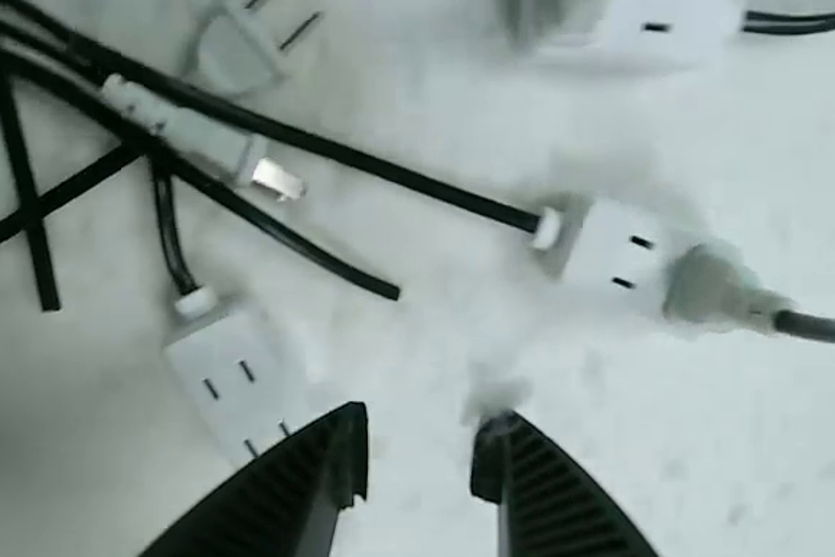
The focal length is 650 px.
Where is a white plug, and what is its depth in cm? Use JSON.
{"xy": [594, 32], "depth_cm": 16.4}
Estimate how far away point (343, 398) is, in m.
0.215
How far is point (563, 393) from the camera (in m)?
0.215
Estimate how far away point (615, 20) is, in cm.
16.2
